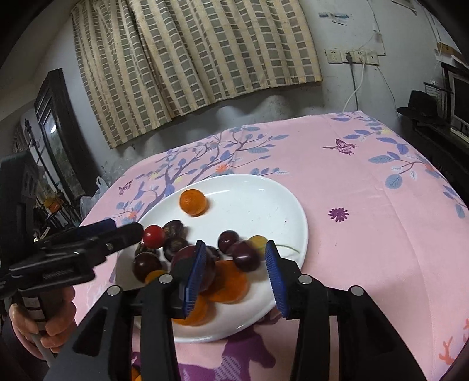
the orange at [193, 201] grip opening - 4.6 centimetres
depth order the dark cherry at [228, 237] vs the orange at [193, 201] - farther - The orange
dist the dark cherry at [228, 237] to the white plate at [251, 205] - 7.8 centimetres
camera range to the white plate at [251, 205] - 26.2 centimetres
